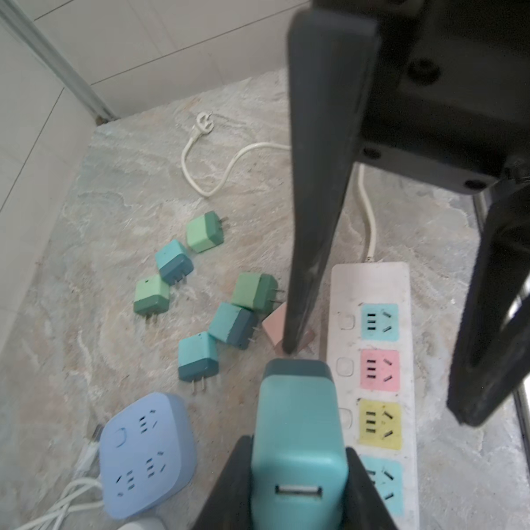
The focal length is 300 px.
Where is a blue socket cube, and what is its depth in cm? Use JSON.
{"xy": [147, 453], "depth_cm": 30.9}
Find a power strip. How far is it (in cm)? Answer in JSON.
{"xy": [346, 283], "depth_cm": 31.0}
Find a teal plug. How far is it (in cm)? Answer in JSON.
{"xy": [297, 409], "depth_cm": 8.8}
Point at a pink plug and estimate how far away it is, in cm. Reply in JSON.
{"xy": [273, 323], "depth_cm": 32.5}
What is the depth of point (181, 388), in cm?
36.0
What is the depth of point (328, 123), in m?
0.06
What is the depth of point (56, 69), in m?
0.62
